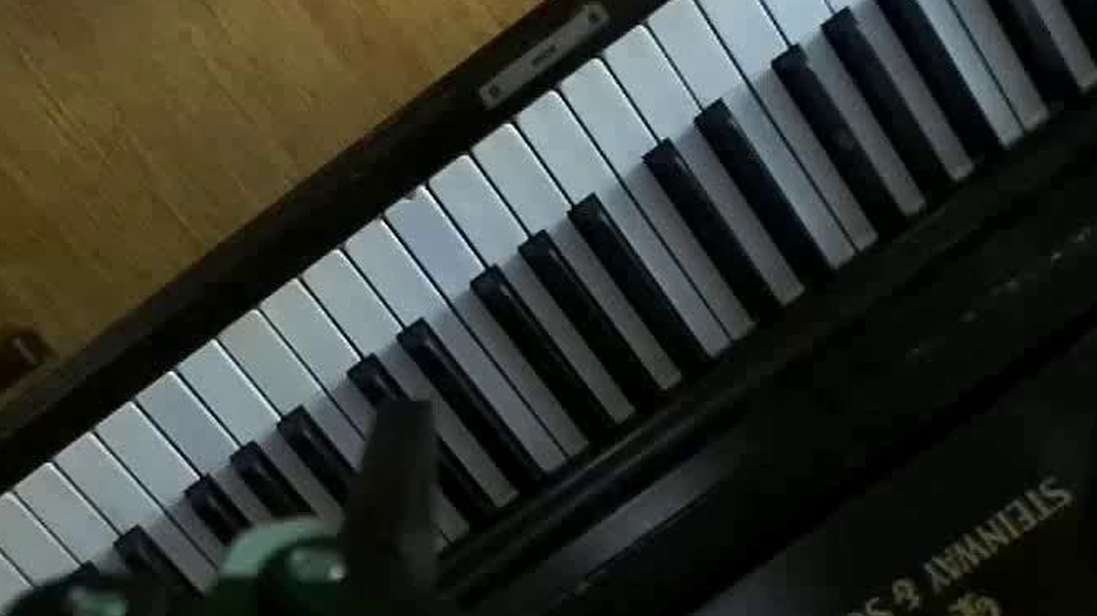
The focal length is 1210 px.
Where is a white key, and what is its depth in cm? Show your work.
Location: (517, 175)
Edge pixels: (490, 136), (668, 386)
Apparent span = sqrt((668 - 490)^2 + (386 - 136)^2) = 307 px
Real span: about 14.2 cm
Depth = focal length * real span / apparent span = 1210 * 14.2 / 307 = 56.0 cm
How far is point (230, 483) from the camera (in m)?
0.557
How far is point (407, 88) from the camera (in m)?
1.248
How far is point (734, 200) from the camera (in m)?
0.548
